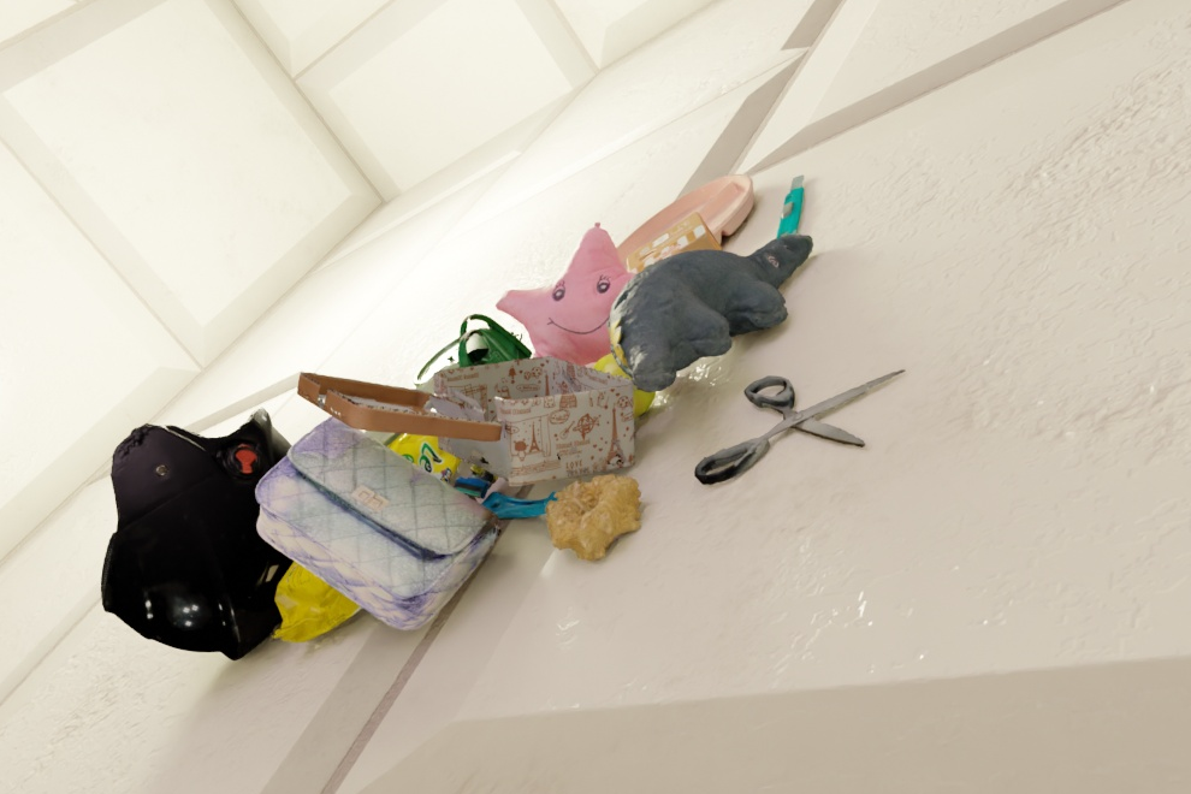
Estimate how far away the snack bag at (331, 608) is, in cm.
111.5
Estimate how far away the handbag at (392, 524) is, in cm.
98.1
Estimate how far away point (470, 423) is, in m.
0.93
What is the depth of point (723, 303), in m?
0.96
